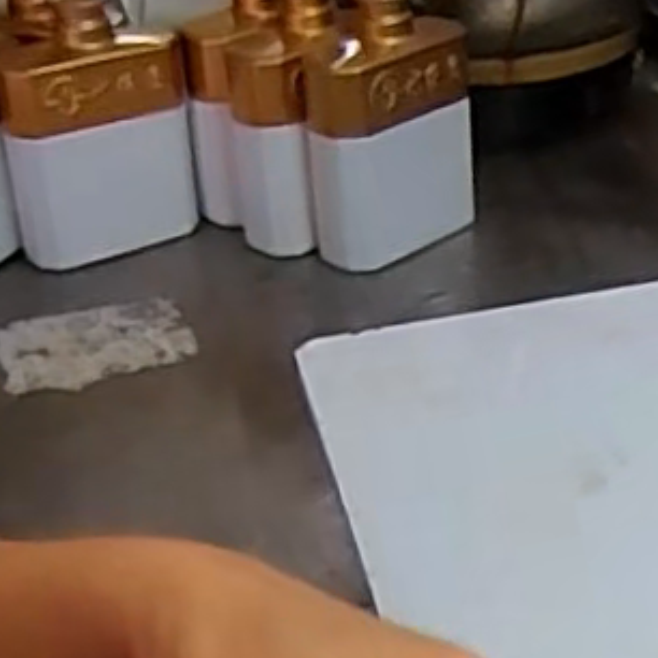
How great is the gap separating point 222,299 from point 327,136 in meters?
0.122

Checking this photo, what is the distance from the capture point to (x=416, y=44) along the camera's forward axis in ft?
2.495

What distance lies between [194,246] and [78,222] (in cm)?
7.8

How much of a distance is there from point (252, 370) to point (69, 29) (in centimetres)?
25.3

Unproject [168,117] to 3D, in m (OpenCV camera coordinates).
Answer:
(-0.102, -0.136, 0.812)

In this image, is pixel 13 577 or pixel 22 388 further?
pixel 22 388

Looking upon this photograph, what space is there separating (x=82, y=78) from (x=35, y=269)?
0.434 feet

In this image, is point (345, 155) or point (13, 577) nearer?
point (13, 577)

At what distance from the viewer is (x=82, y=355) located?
2.427 ft

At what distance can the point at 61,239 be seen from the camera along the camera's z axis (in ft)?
2.739

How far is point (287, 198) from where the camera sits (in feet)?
2.664

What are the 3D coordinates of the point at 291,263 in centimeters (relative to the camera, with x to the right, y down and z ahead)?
(-2.4, -4.3, 82.2)

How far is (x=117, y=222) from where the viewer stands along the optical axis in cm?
84.1

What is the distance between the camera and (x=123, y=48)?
795 mm

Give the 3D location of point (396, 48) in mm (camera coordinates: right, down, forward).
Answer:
(41, -170, 751)

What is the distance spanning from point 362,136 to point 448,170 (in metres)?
0.068

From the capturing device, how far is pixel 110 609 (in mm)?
277

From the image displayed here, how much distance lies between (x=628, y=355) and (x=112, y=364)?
35.3 centimetres

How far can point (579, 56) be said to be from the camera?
87.7 centimetres

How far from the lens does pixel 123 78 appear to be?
79.9cm
